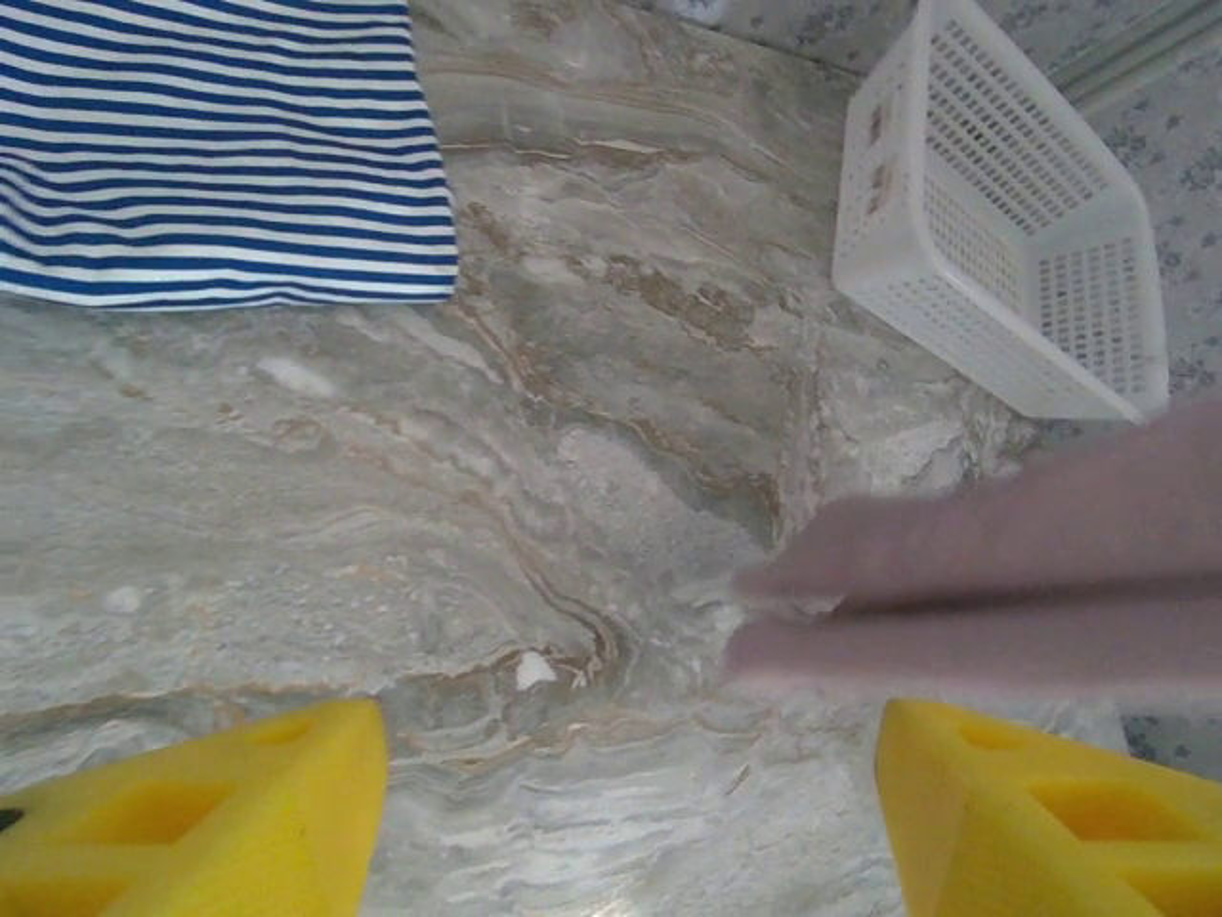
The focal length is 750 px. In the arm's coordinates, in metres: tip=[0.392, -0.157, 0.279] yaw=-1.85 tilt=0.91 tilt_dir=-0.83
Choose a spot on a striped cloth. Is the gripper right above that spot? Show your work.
Striped cloth: pixel (210, 153)
Going straight down, the gripper lands at: (270, 697)
Gap right in the image ≈ -0.056 m
Gap up in the image ≈ 0.217 m
Image right, in the arm's axes = (cos(yaw), sin(yaw)) = (cos(-1.85), sin(-1.85)) = (-0.276, -0.961)
Image up, in the arm's axes = (-sin(yaw), cos(yaw)) = (0.961, -0.276)
Move = gap right * image right + gap up * image up = -0.056 * (-0.276, -0.961) + 0.217 * (0.961, -0.276) = (0.224, -0.006) m
New position = tip + move = (0.392, -0.157) + (0.224, -0.006) = (0.616, -0.163) m
Length of the move = sqrt(0.224^2 + (-0.006)^2) = 0.224 m
Lined up (within 0.02 m)? 0.224 >= 0.02, so no
